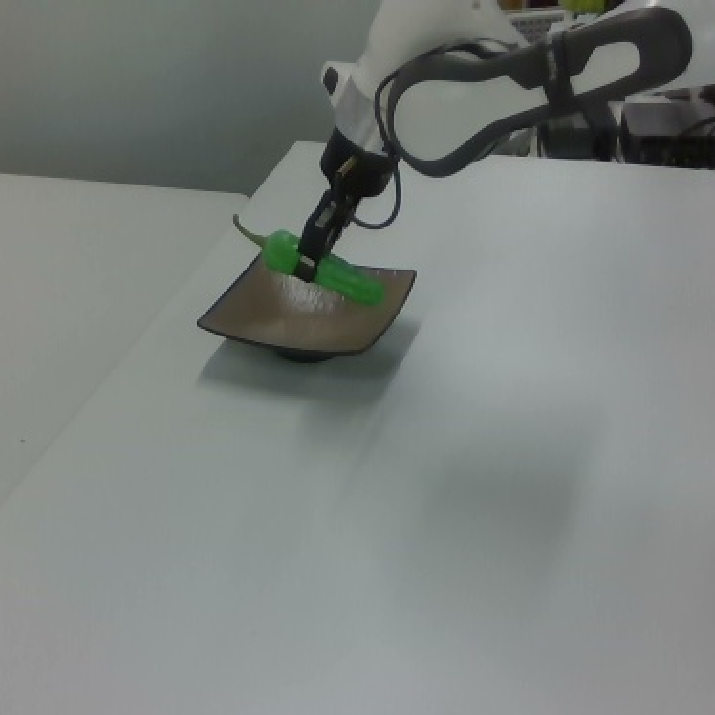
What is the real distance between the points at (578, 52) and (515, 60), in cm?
5.1
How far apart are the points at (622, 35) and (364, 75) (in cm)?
27.8
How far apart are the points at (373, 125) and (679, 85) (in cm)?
30.0
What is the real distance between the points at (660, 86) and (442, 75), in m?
0.176
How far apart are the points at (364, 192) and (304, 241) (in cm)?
8.1
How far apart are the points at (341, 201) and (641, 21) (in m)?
0.370
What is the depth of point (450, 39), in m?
1.066
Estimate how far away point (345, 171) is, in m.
1.180
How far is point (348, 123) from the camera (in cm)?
114.5
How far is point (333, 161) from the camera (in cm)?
118.4
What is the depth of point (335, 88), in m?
1.179
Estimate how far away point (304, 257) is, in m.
1.266
